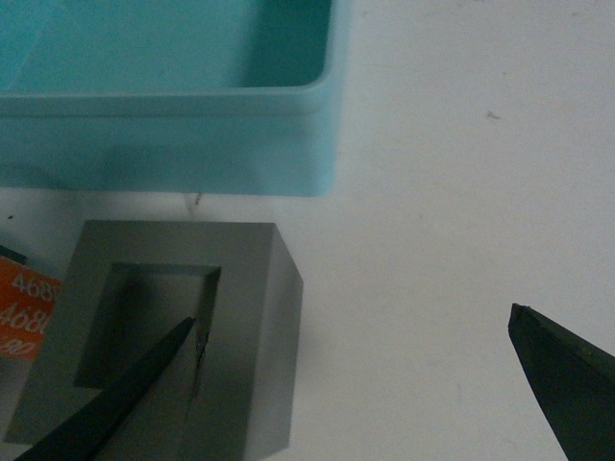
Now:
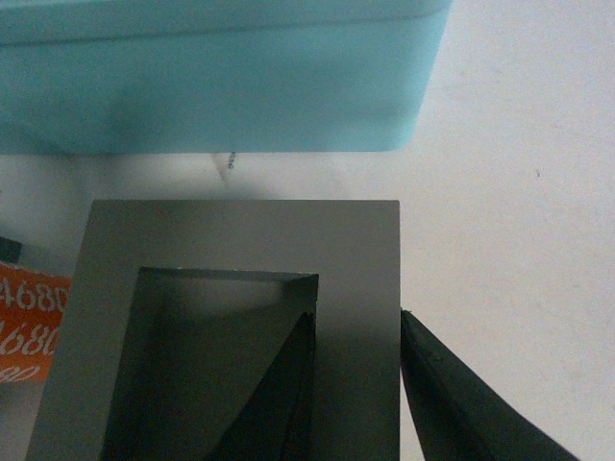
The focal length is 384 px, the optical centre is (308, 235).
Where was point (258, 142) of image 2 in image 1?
[216, 186]
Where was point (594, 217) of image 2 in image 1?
[456, 249]
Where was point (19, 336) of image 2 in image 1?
[25, 316]
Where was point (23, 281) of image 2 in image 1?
[32, 277]
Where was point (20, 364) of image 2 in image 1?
[22, 338]
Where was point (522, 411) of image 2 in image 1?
[393, 389]
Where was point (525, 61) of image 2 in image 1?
[419, 135]
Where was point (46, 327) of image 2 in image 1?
[44, 313]
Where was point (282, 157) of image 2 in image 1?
[235, 197]
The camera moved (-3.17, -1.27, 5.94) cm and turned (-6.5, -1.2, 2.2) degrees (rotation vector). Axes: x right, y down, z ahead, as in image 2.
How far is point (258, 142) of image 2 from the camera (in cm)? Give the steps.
Match in image 1: (216, 186)
Lens distortion: small
With the camera's turn undone = (216, 186) rotated by (6.5, 1.2, -2.2) degrees = (220, 145)
Shift in x = 220 - 258 = -38 px
Pixels from centre = 220 - 308 = -88 px
Depth = (focal length × move right - pixels from centre × move ahead) / shift = (384 × (-3.17) - (-88) × 5.94) / (-38) = (-1217.28 - (-522.72)) / (-38) = -694.56 / (-38) = 18.3 cm
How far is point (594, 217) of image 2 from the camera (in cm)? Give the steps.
Match in image 1: (456, 249)
Lens distortion: small
With the camera's turn undone = (456, 249) rotated by (6.5, 1.2, -2.2) degrees = (465, 199)
Shift in x = 465 - 594 = -129 px
Pixels from centre = 465 - 308 = 157 px
Depth = (focal length × move right - pixels from centre × move ahead) / shift = (384 × (-3.17) - 157 × 5.94) / (-129) = (-1217.28 - 932.58) / (-129) = -2149.86 / (-129) = 16.7 cm
